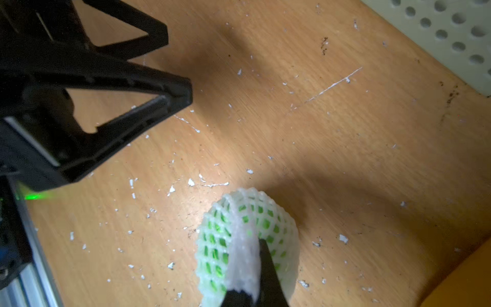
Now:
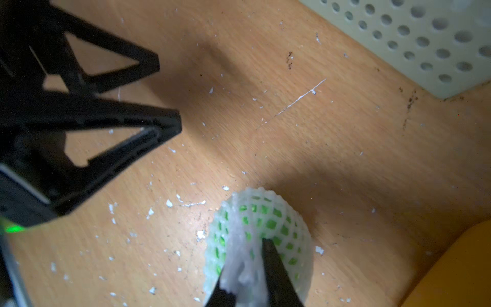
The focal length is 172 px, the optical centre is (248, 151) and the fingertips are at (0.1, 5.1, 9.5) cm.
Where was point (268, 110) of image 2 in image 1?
[299, 96]
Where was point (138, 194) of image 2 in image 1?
[159, 171]
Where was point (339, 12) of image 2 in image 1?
out of view
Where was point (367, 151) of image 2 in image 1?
[400, 143]
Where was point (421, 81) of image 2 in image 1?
[465, 76]
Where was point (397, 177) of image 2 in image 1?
[429, 172]
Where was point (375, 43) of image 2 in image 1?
[420, 31]
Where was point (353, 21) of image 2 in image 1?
[399, 6]
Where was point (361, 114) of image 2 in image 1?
[396, 106]
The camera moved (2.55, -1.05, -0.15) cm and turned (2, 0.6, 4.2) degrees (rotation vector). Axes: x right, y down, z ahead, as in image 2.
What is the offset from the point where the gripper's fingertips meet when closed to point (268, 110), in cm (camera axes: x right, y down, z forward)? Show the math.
Same point in image 1: (299, 96)
Lens distortion: small
Without the rotation = (299, 96) rotated by (-2, -0.6, -4.2) degrees = (293, 99)
Parallax in x = 293 − 268 = 25 px
Pixels from centre = 293 − 248 = 45 px
Depth = (focal length × move right − pixels from centre × move ahead) ÷ parallax = (172 × 2.55 − 45 × (-0.15)) ÷ 25 = (438.6 − (-6.75)) ÷ 25 = 445.35 ÷ 25 = 17.8 cm
Right of the camera ≈ 2.1 cm
Down from the camera ≈ -4.0 cm
Offset = (right, down, depth) − fingertips = (2.1, -4.0, 17.8) − (0.1, 5.1, 9.5) = (2.0, -9.1, 8.3) cm
Between the fingers? no
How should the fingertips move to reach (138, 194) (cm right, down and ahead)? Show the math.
Same point in image 1: (159, 171)
Lens distortion: small
Without the rotation = (159, 171) rotated by (-2, -0.6, -4.2) degrees = (158, 184)
Parallax in x = 158 − 138 = 20 px
Pixels from centre = 158 − 248 = -90 px
Depth = (focal length × move right − pixels from centre × move ahead) ÷ parallax = (172 × 2.55 − (-90) × (-0.15)) ÷ 20 = (438.6 − 13.5) ÷ 20 = 425.1 ÷ 20 = 21.3 cm
Right of the camera ≈ -13.7 cm
Down from the camera ≈ 4.9 cm
Offset = (right, down, depth) − fingertips = (-13.7, 4.9, 21.3) − (0.1, 5.1, 9.5) = (-13.8, -0.2, 11.8) cm
Between the fingers? no
